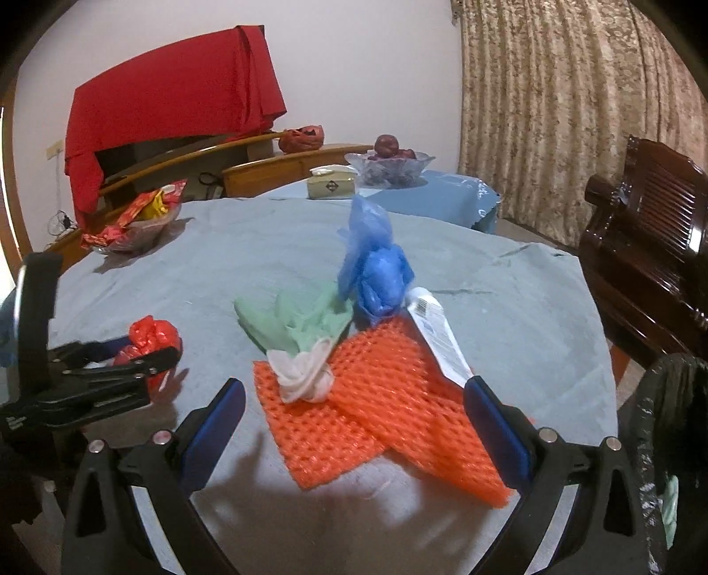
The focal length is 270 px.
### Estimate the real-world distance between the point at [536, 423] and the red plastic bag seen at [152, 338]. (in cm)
About 31.9cm.

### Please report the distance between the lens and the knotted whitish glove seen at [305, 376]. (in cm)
About 14.3cm.

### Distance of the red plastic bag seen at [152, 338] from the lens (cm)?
About 19.7cm.

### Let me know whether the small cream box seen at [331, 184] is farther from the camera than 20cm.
Yes.

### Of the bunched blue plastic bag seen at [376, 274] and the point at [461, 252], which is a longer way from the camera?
The point at [461, 252].

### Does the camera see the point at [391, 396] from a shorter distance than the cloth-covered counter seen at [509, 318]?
Yes.

